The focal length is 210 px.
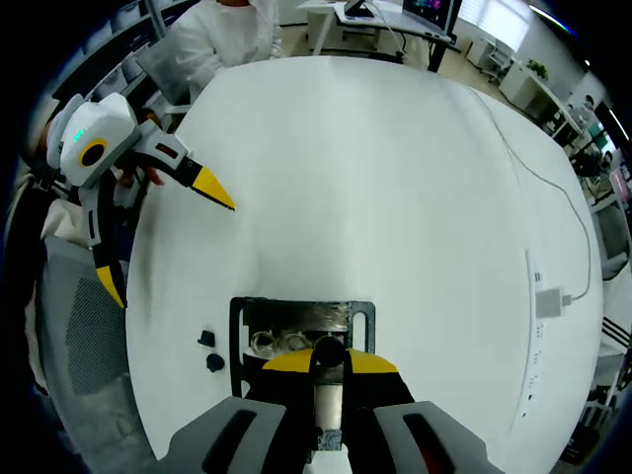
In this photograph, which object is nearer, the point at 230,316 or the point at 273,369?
the point at 273,369

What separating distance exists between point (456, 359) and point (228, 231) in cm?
28.4

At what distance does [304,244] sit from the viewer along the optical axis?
0.20 meters

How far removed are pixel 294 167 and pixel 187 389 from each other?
0.947 ft

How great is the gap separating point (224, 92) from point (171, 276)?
1.145 ft

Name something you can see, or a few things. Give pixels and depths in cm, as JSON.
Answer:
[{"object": "stopper", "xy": [331, 354], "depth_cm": 11.6}]

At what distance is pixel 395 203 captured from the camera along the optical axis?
0.710 feet

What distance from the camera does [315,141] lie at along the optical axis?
0.24 meters

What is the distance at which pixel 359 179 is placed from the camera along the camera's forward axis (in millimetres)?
224

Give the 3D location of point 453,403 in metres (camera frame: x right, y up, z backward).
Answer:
(0.146, -0.174, -0.156)

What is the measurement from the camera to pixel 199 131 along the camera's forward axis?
25.3 centimetres

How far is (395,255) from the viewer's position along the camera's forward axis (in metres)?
0.20

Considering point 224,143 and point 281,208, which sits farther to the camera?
point 224,143

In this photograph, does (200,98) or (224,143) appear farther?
(200,98)

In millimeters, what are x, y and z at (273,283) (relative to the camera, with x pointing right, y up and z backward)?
(-49, -32, -193)

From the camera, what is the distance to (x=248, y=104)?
10.53 inches

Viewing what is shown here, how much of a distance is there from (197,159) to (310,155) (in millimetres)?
163

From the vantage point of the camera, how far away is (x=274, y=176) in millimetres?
225
